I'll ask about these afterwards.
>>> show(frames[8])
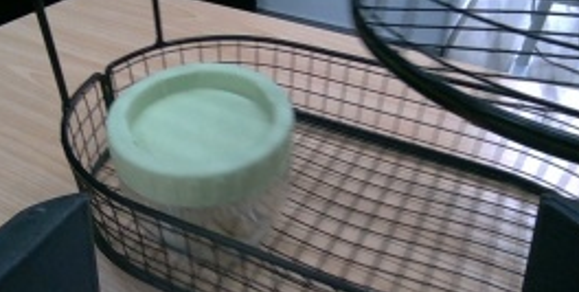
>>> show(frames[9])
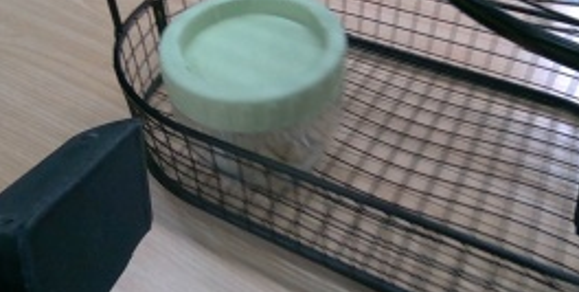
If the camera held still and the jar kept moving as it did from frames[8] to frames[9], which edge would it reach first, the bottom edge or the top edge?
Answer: the top edge
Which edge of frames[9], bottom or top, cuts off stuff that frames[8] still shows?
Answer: top
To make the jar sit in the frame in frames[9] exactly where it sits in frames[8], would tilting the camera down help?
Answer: no
